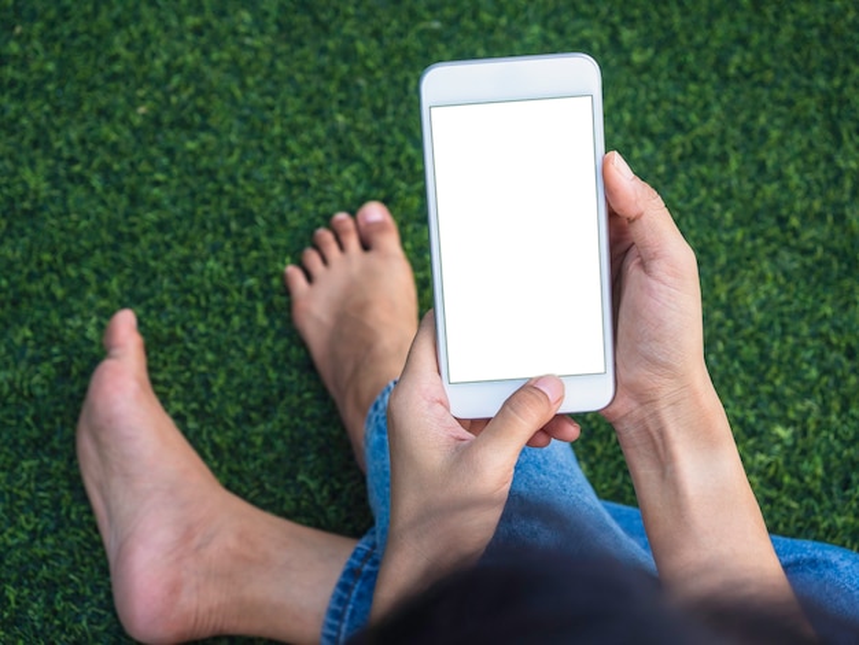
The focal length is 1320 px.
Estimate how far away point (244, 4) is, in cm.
75.5
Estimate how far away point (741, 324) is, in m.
0.741
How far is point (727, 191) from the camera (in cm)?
75.1
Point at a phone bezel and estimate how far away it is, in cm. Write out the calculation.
Pixel: (502, 89)
Endpoints: (511, 59), (560, 411)
Size in pixels = √((560 − 511)² + (411 − 59)²) = 355 px
Actual size ≈ 14.9 cm
Depth = focal length × actual size ÷ size in pixels = 1320 × 14.9 ÷ 355 = 55.4 cm
